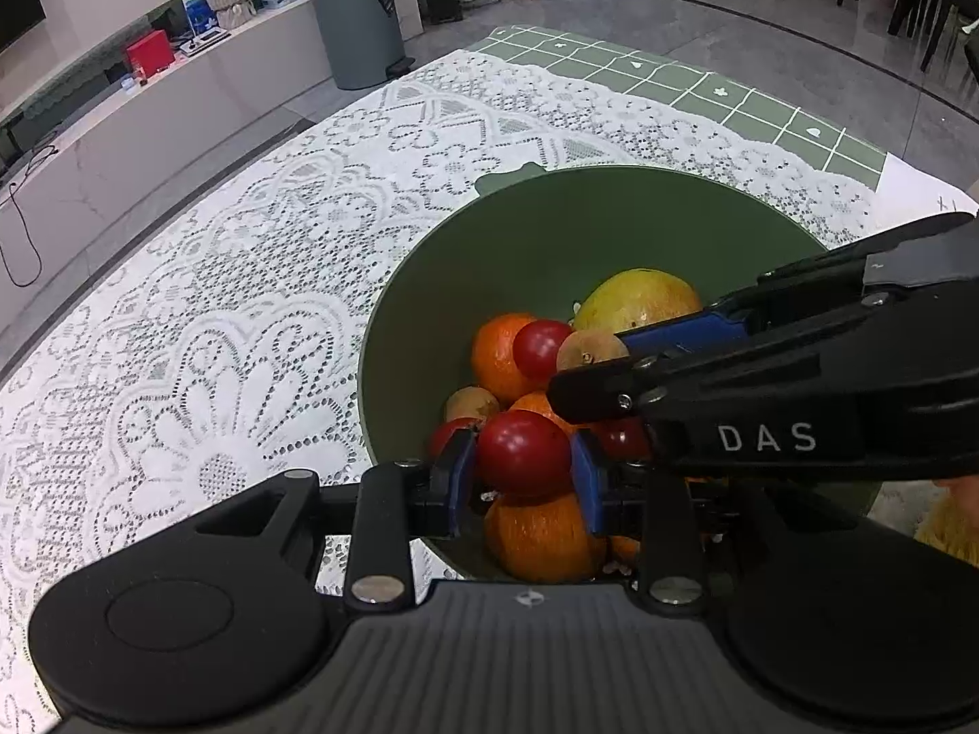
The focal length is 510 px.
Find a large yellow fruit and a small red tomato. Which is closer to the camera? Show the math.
Large yellow fruit: at (637, 298), depth: about 20.8 cm
Small red tomato: at (524, 455), depth: about 15.0 cm
Comparison: 15.0 < 20.8
Answer: small red tomato
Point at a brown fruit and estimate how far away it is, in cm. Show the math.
Location: (588, 347)
Edges: (557, 354), (620, 339)
Apparent size = sqrt((620 - 557)^2 + (354 - 339)^2) = 65 px
Physical size: about 2.2 cm
Distance = focal length * physical size / apparent size = 510 * 2.2 / 65 = 17.3 cm
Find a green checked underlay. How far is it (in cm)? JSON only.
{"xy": [754, 114], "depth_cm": 40.9}
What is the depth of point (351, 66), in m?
1.366
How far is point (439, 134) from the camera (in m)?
0.413
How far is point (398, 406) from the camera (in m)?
0.184
